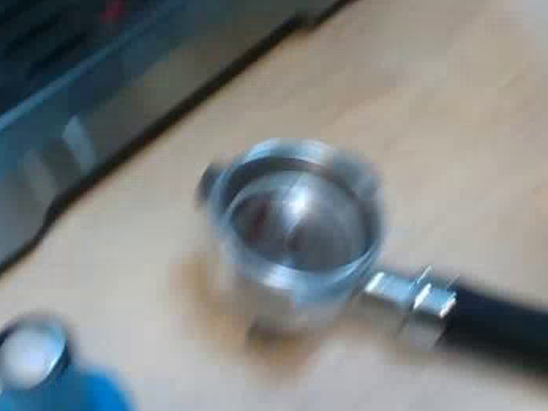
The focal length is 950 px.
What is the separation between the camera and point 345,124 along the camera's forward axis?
428mm

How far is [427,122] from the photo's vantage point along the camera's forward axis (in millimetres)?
430

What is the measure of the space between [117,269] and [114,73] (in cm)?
7.7

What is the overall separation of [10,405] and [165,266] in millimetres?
103

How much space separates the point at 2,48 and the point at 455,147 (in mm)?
196

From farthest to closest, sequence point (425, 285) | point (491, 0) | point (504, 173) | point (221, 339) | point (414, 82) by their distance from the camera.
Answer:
point (491, 0)
point (414, 82)
point (504, 173)
point (221, 339)
point (425, 285)

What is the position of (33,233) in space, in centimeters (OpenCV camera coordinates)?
(-9.1, 1.0, 36.3)

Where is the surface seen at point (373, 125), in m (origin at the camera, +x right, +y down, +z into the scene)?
(0.045, -0.036, 0.428)

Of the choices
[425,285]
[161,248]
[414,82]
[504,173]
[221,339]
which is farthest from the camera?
[414,82]

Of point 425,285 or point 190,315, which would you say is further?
point 190,315

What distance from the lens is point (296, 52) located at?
1.492 feet

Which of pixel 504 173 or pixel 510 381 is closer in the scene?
pixel 510 381

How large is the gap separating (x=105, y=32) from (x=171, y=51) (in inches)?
1.08

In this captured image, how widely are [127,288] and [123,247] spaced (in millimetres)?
19

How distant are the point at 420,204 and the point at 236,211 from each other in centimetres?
10.2

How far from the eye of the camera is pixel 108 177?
404 millimetres

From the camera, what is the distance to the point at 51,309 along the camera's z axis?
36.5cm

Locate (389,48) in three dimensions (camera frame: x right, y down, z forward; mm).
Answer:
(56, -76, 459)

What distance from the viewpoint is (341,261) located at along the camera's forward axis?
1.085 ft

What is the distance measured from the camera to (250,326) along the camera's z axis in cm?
36.3

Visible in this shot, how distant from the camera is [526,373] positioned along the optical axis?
356mm

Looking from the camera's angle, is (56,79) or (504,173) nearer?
(56,79)

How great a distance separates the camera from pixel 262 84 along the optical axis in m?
0.441
